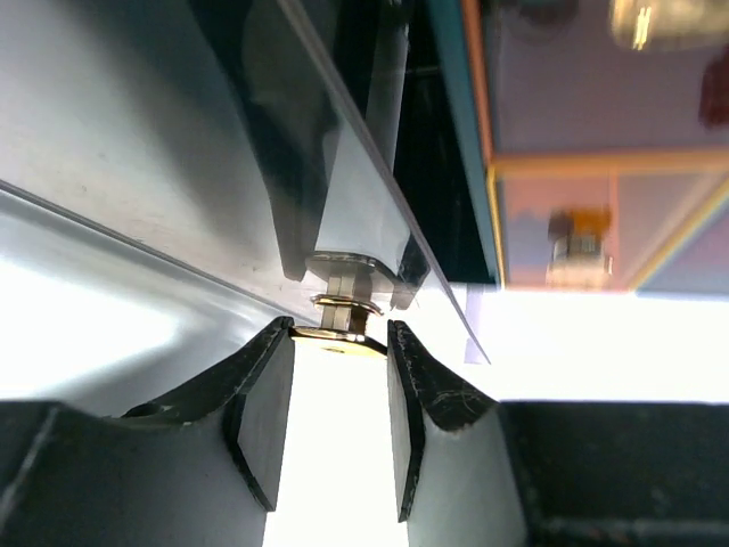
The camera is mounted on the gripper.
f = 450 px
Tell me the distance between the camera and the surface at x=656, y=186.
152 millimeters

Which is farther from the spot the photo was taken from, the surface at x=643, y=282 or the surface at x=174, y=394?
The surface at x=643, y=282

Distance of the surface at x=376, y=228 from the lens?
103 millimeters

distance from camera to the surface at x=566, y=212?
179 millimeters

How far is the surface at x=376, y=228 away from the surface at x=500, y=204?
95 millimeters

Please give distance of the surface at x=643, y=282 from the surface at x=174, y=394.
259 millimeters

Can you estimate how far the surface at x=496, y=206 is from the surface at x=566, y=212?
28 millimeters

